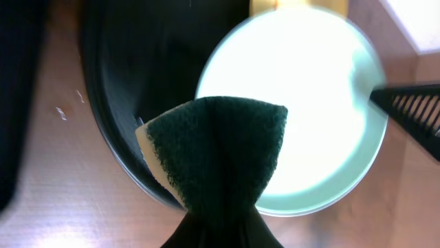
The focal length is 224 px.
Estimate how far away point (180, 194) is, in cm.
7.1
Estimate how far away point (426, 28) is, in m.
0.648
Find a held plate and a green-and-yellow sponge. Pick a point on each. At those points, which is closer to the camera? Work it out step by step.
Held plate: pixel (310, 103), depth: about 21.9 cm
Green-and-yellow sponge: pixel (220, 149), depth: about 7.5 cm
Compare the depths: 7.5 < 21.9
Closer to the camera: green-and-yellow sponge
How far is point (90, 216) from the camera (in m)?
0.204
